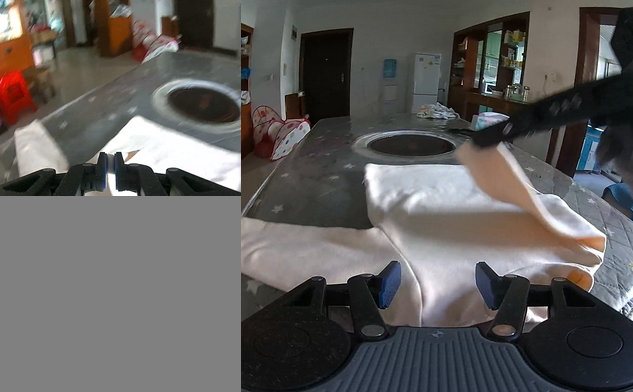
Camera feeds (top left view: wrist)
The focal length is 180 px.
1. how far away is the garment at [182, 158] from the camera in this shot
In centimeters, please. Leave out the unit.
29.9
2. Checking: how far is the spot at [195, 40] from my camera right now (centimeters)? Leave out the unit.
407.7
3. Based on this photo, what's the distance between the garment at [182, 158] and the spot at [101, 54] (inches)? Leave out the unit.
136.5
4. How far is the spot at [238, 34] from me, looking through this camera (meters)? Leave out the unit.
3.288
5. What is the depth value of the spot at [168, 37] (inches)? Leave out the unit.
131.7
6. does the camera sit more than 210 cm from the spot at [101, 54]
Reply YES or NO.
YES.
